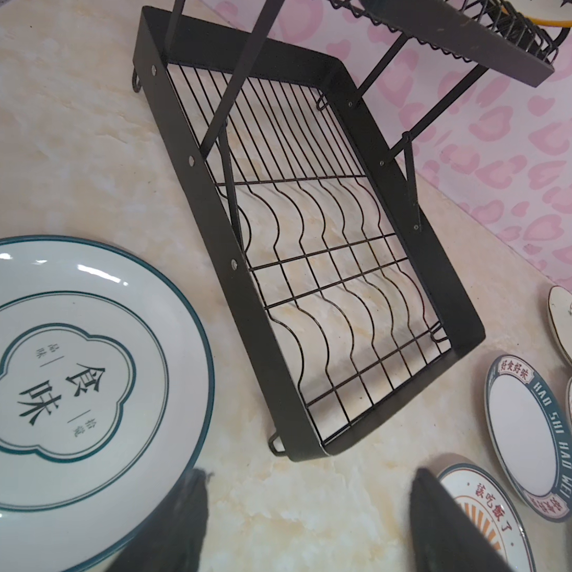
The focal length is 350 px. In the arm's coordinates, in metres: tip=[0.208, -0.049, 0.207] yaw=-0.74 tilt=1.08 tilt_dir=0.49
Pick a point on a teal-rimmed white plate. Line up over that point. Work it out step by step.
Teal-rimmed white plate: pixel (18, 381)
Going straight down, the gripper lands at: (146, 500)
Offset right in the image ≈ -0.091 m
Offset up in the image ≈ 0.061 m
Image right, in the arm's axes = (cos(yaw), sin(yaw)) = (cos(-0.74), sin(-0.74)) = (0.738, -0.674)
Image up, in the arm's axes = (-sin(yaw), cos(yaw)) = (0.674, 0.738)
Move = offset right × image right + offset up × image up = -0.091 × (0.738, -0.674) + 0.061 × (0.674, 0.738) = (-0.026, 0.106) m
New position = tip + move = (0.208, -0.049) + (-0.026, 0.106) = (0.182, 0.057) m
Length of the move = √((-0.026)² + 0.106²) = 0.109 m
Already lined up (within 0.02 m)? 0.109 ≥ 0.02, so no
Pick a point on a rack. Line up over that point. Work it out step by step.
Rack: pixel (345, 294)
Going straight down, the gripper lands at: (146, 500)
Offset right in the image ≈ 0.163 m
Offset up in the image ≈ 0.183 m
Image right, in the arm's axes = (cos(yaw), sin(yaw)) = (cos(-0.74), sin(-0.74)) = (0.738, -0.674)
Image up, in the arm's axes = (-sin(yaw), cos(yaw)) = (0.674, 0.738)
Move = offset right × image right + offset up × image up = 0.163 × (0.738, -0.674) + 0.183 × (0.674, 0.738) = (0.244, 0.025) m
New position = tip + move = (0.208, -0.049) + (0.244, 0.025) = (0.452, -0.024) m
Length of the move = √(0.244² + 0.025²) = 0.245 m
Already lined up (within 0.02 m)? 0.245 ≥ 0.02, so no
